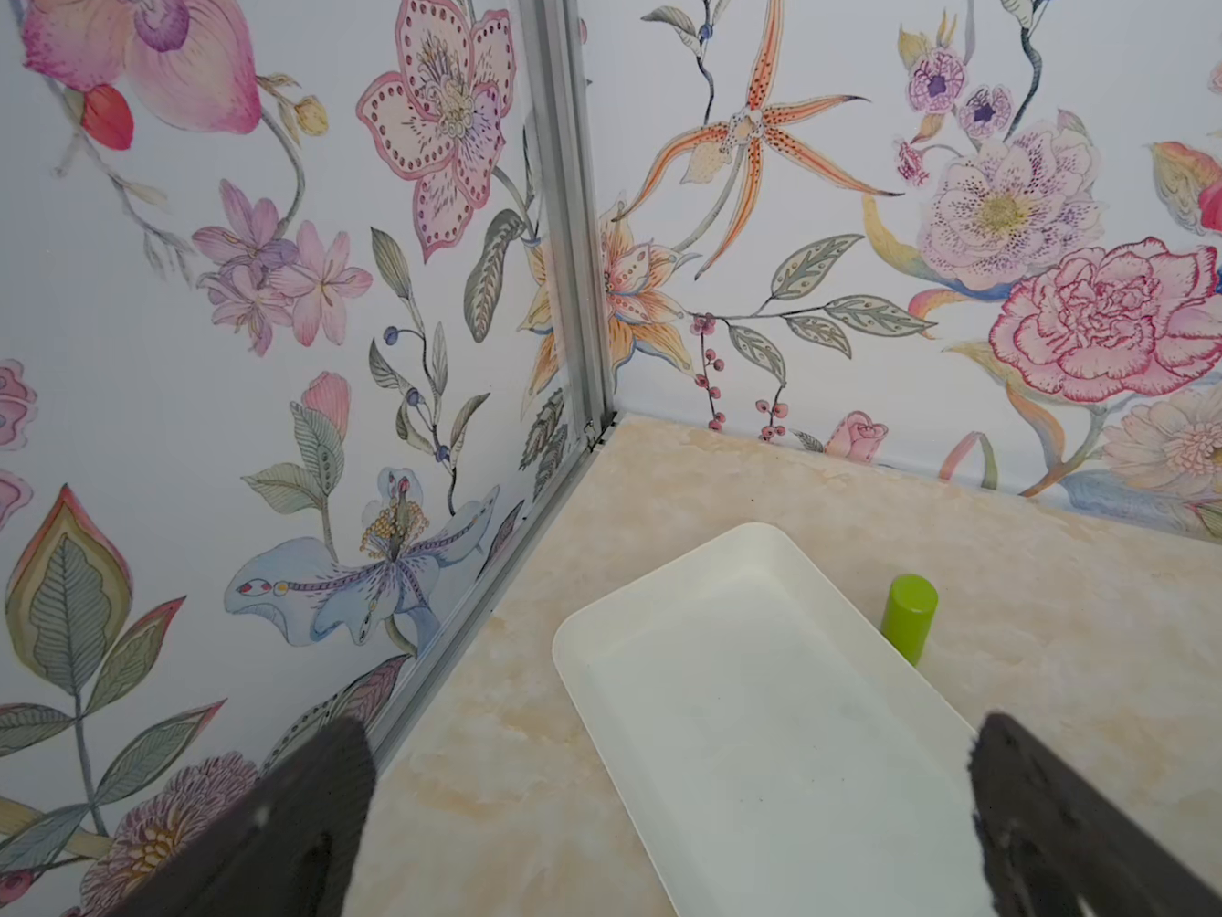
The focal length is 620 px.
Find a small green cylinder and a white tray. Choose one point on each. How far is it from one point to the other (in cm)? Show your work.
Small green cylinder: at (911, 609), depth ≈ 39.2 cm
White tray: at (783, 750), depth ≈ 38.0 cm
Gap in the image plane ≈ 11.4 cm
Depth gap = 39.2 − 38.0 = 1.2 cm
Distance = √(gap in the image plane² + depth gap²) = √(11.4² + 1.2²) = 11.5 cm
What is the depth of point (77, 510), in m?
0.256
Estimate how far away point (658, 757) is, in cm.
37.9
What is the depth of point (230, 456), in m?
0.316
